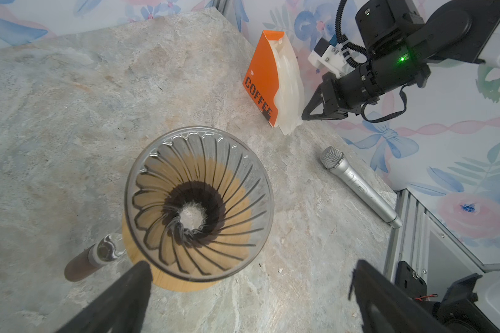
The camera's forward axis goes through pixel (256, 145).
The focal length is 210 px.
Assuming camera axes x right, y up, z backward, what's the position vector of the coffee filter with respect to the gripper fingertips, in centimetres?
(7.6, 16.3, -31.8)
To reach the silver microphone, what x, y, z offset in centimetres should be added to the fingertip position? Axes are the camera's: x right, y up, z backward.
(23.1, -1.7, -37.1)
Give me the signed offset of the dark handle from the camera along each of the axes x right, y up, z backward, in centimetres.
(-14.8, -9.3, -18.4)
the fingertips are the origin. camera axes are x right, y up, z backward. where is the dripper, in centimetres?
(-3.3, 3.6, -10.8)
